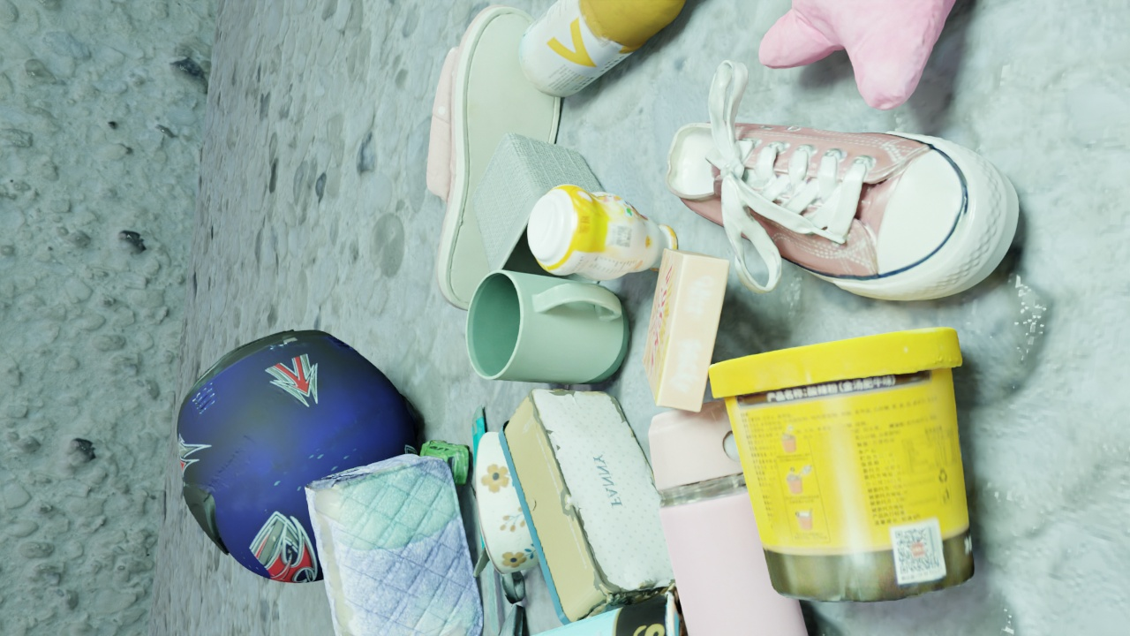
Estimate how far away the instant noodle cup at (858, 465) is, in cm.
39.6
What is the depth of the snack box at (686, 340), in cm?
50.4
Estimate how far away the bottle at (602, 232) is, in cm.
57.6
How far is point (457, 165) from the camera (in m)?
0.713
